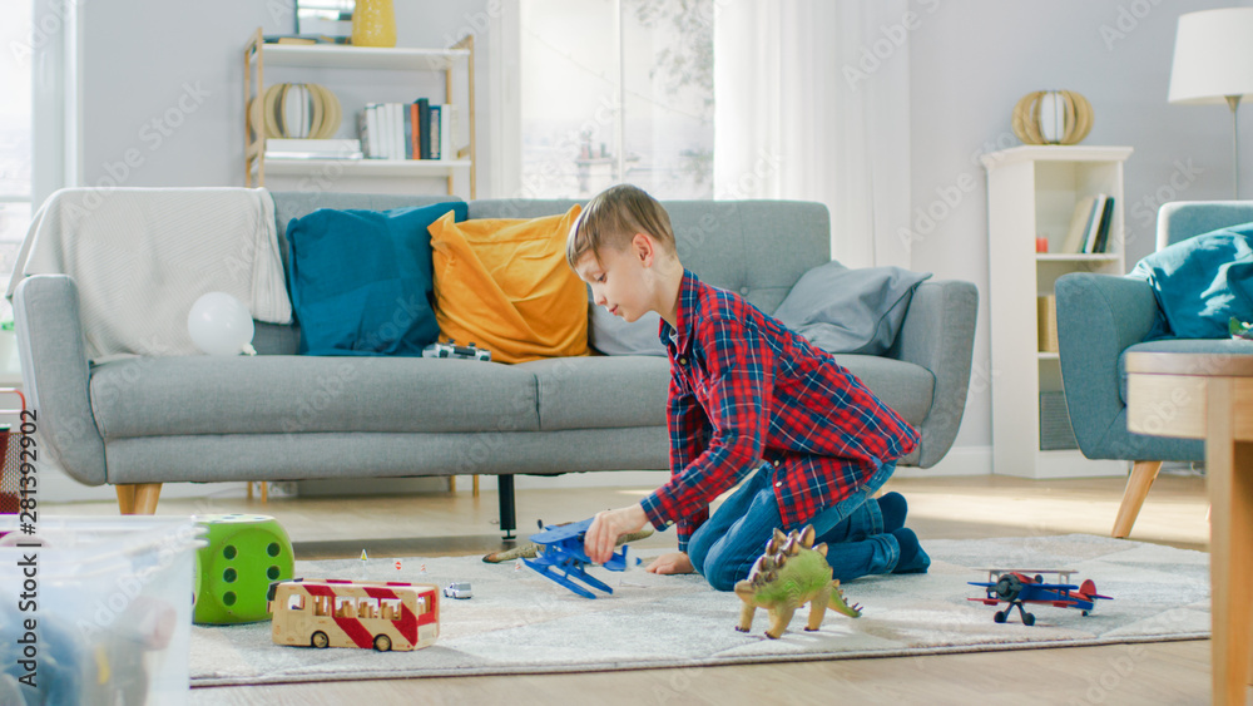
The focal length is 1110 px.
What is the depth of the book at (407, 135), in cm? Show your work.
Opposite edges: (406, 103), (408, 159)
Real span ~ 18.8 cm
Apparent span = sqrt((408 - 406)**2 + (159 - 103)**2) = 56 px
Depth = focal length * real span / apparent span = 1110 * 18.8 / 56 = 372.6 cm
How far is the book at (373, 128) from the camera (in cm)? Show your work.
Opposite edges: (373, 103), (376, 158)
Real span ~ 18.5 cm
Apparent span = sqrt((376 - 373)**2 + (158 - 103)**2) = 55 px
Depth = focal length * real span / apparent span = 1110 * 18.5 / 55 = 373.4 cm
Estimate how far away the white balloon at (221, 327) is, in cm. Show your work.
Opposite edges: (187, 323), (253, 323)
Real span ~ 14.8 cm
Apparent span = 253 - 187 = 66 px
Depth = focal length * real span / apparent span = 1110 * 14.8 / 66 = 248.9 cm
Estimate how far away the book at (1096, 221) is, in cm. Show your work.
Opposite edges: (1104, 194), (1089, 253)
Real span ~ 21.8 cm
Apparent span = sqrt((1104 - 1089)**2 + (253 - 194)**2) = 61 px
Depth = focal length * real span / apparent span = 1110 * 21.8 / 61 = 396.7 cm
